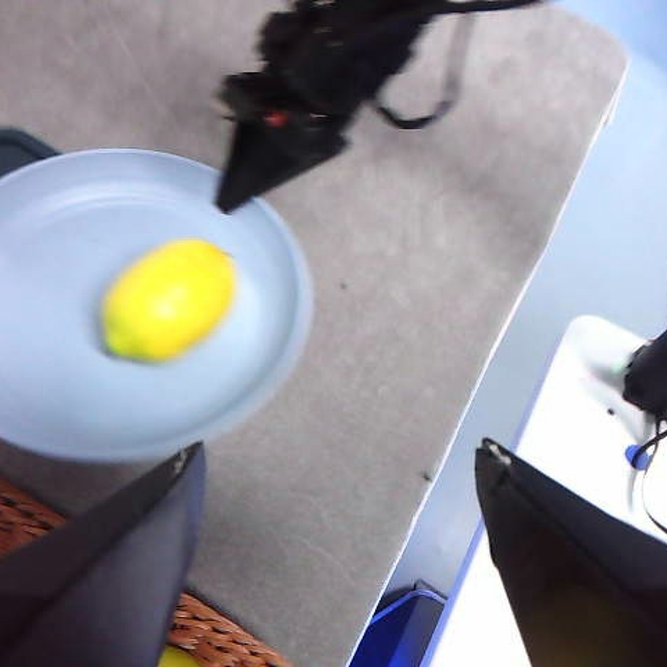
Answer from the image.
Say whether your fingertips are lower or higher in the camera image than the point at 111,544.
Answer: higher
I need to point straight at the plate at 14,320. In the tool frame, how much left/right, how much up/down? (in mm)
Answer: left 193, then down 51
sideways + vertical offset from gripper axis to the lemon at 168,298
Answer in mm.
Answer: left 101, then down 37
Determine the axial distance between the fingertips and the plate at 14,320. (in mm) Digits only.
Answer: 238
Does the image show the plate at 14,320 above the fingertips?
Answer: yes
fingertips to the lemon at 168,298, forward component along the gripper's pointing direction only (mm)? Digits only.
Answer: 236
